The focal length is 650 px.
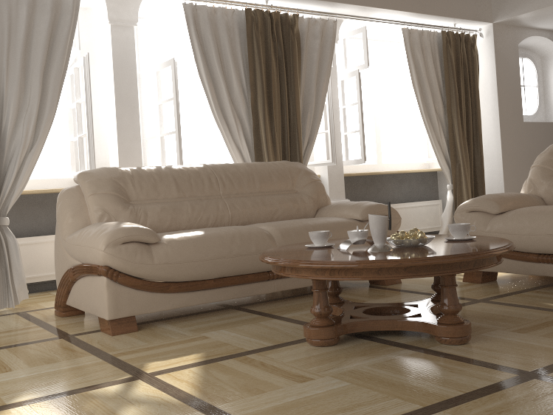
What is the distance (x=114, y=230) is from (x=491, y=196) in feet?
7.94

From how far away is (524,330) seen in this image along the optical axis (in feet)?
9.67

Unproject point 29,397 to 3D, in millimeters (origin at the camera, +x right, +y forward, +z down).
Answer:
(-887, 2357, 683)

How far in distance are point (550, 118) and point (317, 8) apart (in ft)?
11.7

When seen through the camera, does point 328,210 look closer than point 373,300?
No

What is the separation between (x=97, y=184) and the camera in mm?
3940

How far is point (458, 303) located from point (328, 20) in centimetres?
379

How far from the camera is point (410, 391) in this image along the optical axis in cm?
219

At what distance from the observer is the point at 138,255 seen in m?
3.37

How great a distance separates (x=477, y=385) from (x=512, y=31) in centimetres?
586

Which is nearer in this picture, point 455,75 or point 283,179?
point 283,179

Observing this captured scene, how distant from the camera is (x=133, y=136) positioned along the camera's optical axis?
5211 mm

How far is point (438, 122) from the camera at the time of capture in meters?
6.70

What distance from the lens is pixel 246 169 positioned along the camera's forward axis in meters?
4.59

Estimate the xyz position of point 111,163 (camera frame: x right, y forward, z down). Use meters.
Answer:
(-1.34, 5.27, -0.36)

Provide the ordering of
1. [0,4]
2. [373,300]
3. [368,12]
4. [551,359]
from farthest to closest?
[368,12]
[0,4]
[373,300]
[551,359]

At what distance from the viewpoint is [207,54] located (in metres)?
5.24

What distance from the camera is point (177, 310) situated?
12.9 ft

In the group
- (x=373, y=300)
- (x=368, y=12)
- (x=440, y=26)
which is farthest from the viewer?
(x=440, y=26)

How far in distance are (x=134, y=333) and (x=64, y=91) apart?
282 cm

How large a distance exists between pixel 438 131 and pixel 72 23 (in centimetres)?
380

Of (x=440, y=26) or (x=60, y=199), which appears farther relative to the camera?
(x=440, y=26)

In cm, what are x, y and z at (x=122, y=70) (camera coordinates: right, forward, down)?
(-123, 516, -110)
